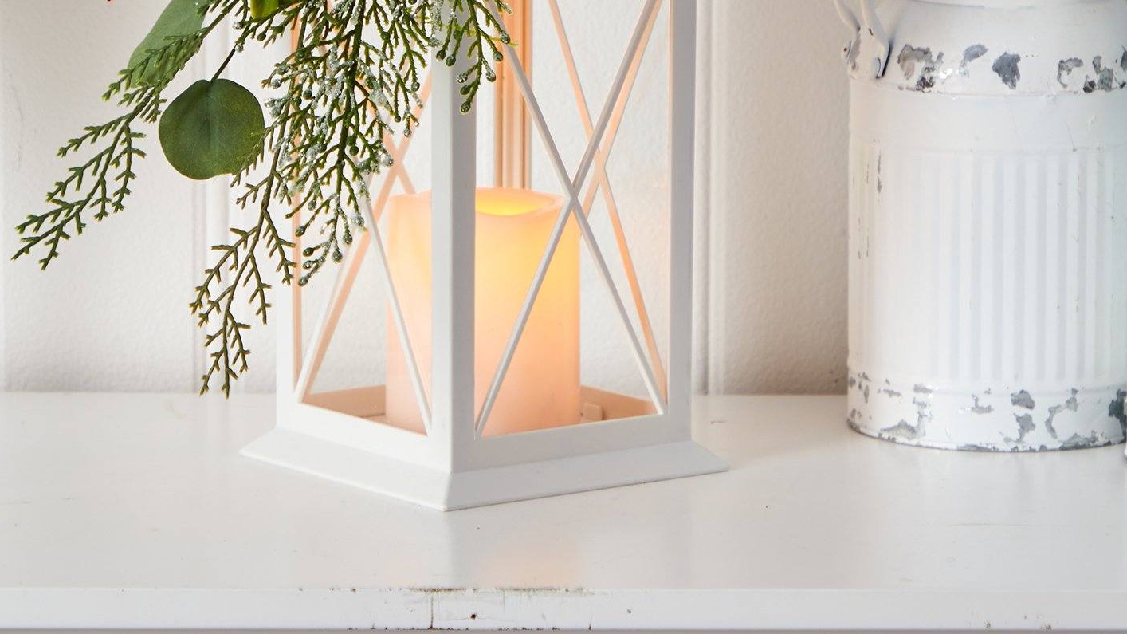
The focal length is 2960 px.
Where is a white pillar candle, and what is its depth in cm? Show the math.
Location: (492, 309)
Edges: (480, 187), (521, 430)
Size in the image = √((521 − 480)² + (430 − 187)²) = 246 px
Real size ≈ 8.7 cm
Depth = focal length × real size / size in the image = 2960 × 8.7 / 246 = 104.7 cm
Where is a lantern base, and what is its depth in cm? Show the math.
Location: (486, 478)
Edges: (242, 449), (725, 468)
Size in the image = √((725 − 242)² + (468 − 449)²) = 483 px
Real size ≈ 16.8 cm
Depth = focal length × real size / size in the image = 2960 × 16.8 / 483 = 103.0 cm
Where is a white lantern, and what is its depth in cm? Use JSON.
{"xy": [521, 248], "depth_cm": 104.6}
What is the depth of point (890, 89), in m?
1.076
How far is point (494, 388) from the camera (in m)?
1.019
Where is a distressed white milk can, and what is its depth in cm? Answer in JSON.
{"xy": [987, 179], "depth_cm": 106.3}
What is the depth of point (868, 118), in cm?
108.7
